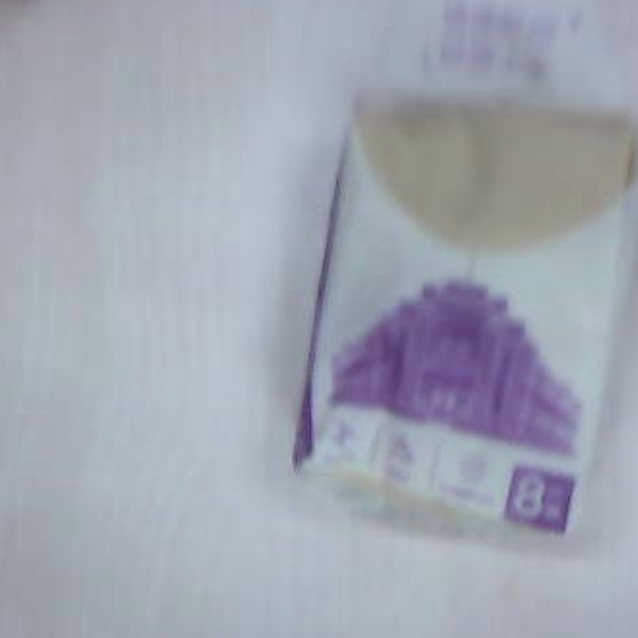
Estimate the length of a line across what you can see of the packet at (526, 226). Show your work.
Real size ≈ 5.3 cm
Endpoints: (337, 191), (629, 246)
Apparent size = √((629 − 337)² + (246 − 191)²) = 297 px
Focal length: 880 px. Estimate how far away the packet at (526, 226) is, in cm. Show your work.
Depth = focal length × real size ÷ apparent size = 880 × 5.3 ÷ 297 = 15.7 cm
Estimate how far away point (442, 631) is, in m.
0.18
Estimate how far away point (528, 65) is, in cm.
17.8
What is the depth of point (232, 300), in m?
0.19
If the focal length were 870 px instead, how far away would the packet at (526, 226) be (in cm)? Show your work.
Depth = focal length × real size ÷ apparent size = 870 × 5.3 ÷ 297 = 15.5 cm
